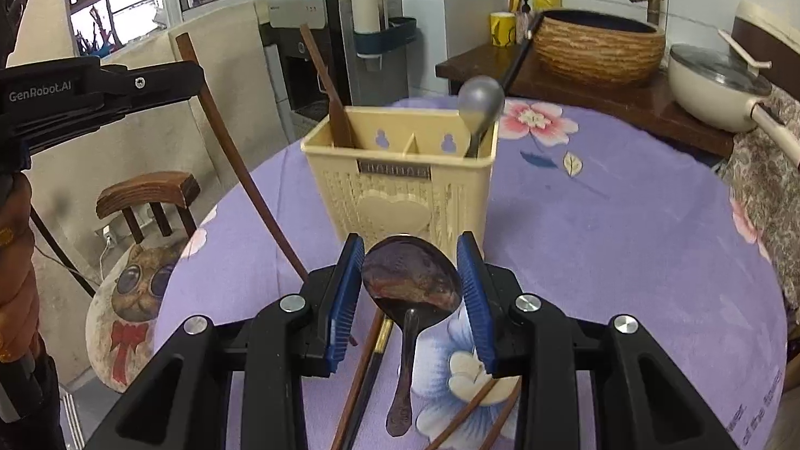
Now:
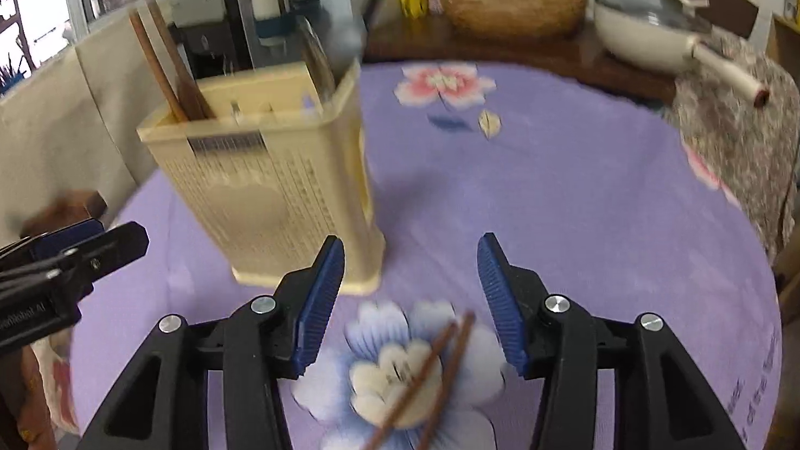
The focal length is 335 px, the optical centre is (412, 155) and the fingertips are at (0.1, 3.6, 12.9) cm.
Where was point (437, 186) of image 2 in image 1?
[528, 215]
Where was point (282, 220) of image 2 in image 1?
[422, 231]
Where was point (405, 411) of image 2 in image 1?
[489, 391]
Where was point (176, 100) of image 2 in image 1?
[327, 119]
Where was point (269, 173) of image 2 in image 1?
[425, 194]
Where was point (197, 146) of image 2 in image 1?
[365, 166]
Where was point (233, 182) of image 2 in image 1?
[389, 196]
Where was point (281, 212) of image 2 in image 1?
[424, 224]
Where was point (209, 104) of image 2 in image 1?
[353, 127]
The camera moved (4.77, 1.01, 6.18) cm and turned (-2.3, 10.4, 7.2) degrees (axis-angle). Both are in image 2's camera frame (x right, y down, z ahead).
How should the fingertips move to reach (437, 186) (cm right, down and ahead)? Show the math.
Same point in image 1: (528, 215)
Lens distortion: too large to triangulate
Depth by eye ≈ 33.1 cm
Right of the camera = (x - centre x) * depth / focal length = (437 - 412) * 33.1 / 335 = 2.5 cm
Down from the camera = (y - centre y) * depth / focal length = (186 - 155) * 33.1 / 335 = 3.1 cm
From the fingertips = (right, down, depth) - fingertips = (2.5, 3.1, 33.1) - (0.1, 3.6, 12.9) = (2.4, -0.5, 20.2) cm
If I closed now, would that point be between the fingertips? no
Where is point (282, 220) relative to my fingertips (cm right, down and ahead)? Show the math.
Same point in image 1: (422, 231)
Lens distortion: too large to triangulate
Depth by eye ≈ 19.3 cm
Right of the camera ≈ -8.0 cm
Down from the camera ≈ 4.0 cm
From the fingertips = (right, down, depth) - fingertips = (-8.0, 4.0, 19.3) - (0.1, 3.6, 12.9) = (-8.1, 0.4, 6.4) cm
If I closed now, would that point be between the fingertips? no
